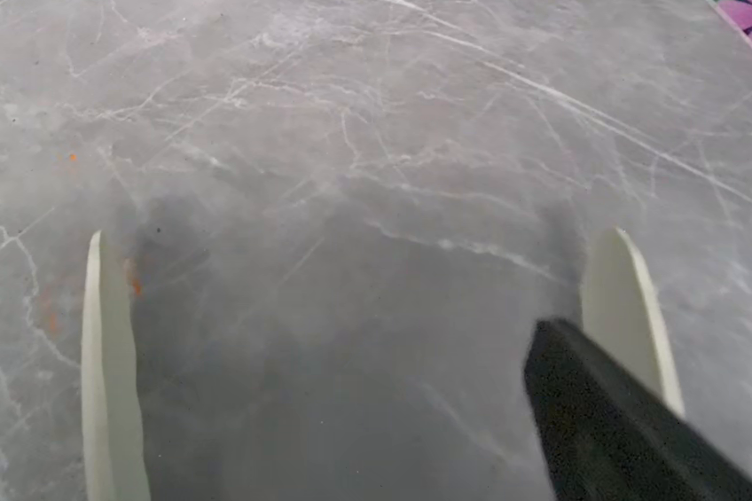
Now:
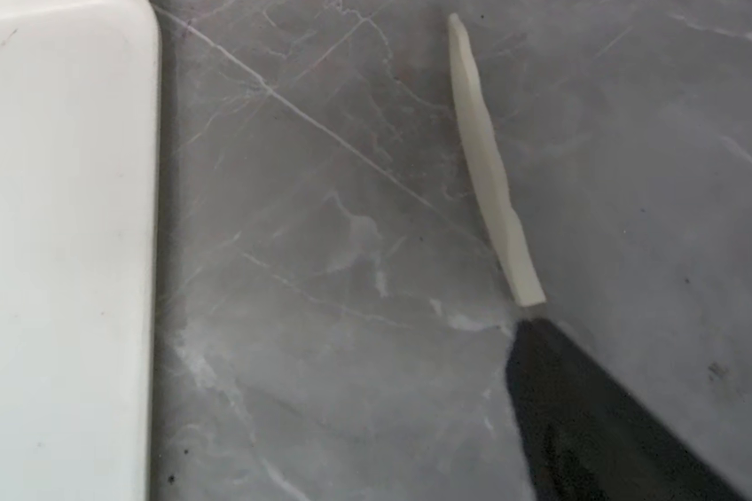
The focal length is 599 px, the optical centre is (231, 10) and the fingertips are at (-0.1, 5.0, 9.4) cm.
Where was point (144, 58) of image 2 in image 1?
out of view
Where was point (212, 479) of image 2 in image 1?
out of view
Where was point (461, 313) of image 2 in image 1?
out of view
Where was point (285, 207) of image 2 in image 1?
out of view
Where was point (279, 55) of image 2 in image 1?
out of view
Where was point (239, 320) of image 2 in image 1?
out of view
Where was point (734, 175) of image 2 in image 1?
[436, 438]
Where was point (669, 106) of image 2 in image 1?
[363, 345]
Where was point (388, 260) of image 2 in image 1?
out of view
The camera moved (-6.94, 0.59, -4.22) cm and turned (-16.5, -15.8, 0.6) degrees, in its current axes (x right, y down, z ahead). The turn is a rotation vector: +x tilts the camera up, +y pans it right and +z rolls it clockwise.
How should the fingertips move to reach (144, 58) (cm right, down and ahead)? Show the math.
Same point in image 1: out of view, so can't triangulate
Estimated depth ≈ 26.0 cm
Right of the camera = (x − centre x) × depth ÷ focal length = (144 − 231) × 26.0 ÷ 599 = -3.8 cm
Down from the camera = (y − centre y) × depth ÷ focal length = (58 − 10) × 26.0 ÷ 599 = 2.1 cm
Offset = (right, down, depth) − fingertips = (-3.8, 2.1, 26.0) − (-0.1, 5.0, 9.4) = (-3.7, -2.9, 16.6) cm
Between the fingers? no
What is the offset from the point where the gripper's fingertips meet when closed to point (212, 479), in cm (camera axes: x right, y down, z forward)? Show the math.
Same point in image 1: out of view, so can't triangulate
Estimated depth ≈ 19.6 cm
Right of the camera ≈ -0.7 cm
Down from the camera ≈ 14.5 cm
Offset = (right, down, depth) − fingertips = (-0.7, 14.5, 19.6) − (-0.1, 5.0, 9.4) = (-0.6, 9.5, 10.2) cm
Between the fingers? no
